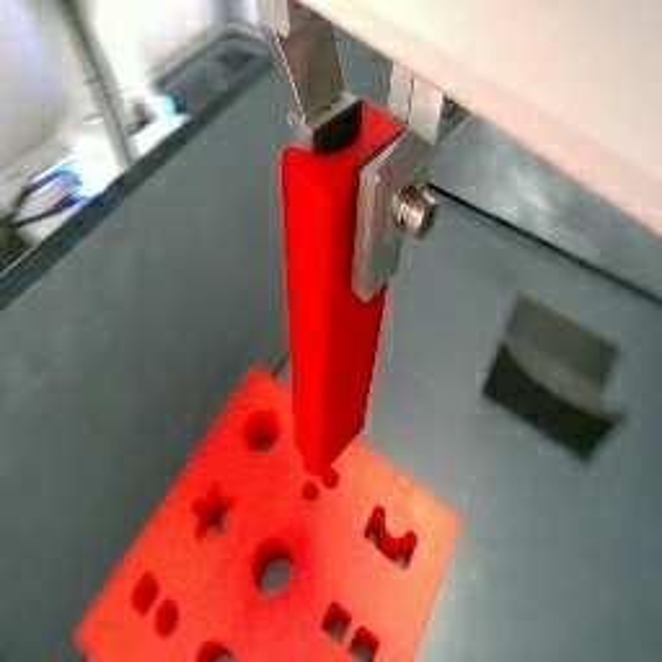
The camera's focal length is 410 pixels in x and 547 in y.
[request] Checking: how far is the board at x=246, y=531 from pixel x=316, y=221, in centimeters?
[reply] 28.1 centimeters.
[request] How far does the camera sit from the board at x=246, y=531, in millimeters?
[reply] 352 millimeters.
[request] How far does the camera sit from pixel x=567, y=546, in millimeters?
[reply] 389 millimeters.
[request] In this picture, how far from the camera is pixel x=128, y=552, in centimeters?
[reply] 37.2 centimeters.
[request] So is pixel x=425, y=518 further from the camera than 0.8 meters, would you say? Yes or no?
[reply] No.
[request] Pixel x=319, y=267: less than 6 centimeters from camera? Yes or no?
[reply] No.
